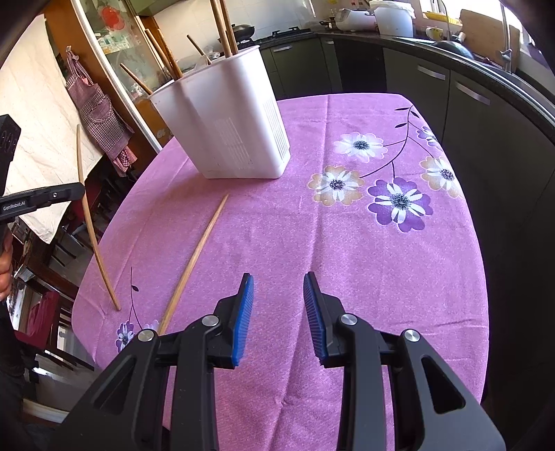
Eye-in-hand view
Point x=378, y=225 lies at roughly 19 cm from the camera.
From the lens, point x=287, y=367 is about 14 cm away.
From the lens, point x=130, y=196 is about 39 cm away.
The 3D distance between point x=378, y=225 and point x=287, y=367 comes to 15 cm.
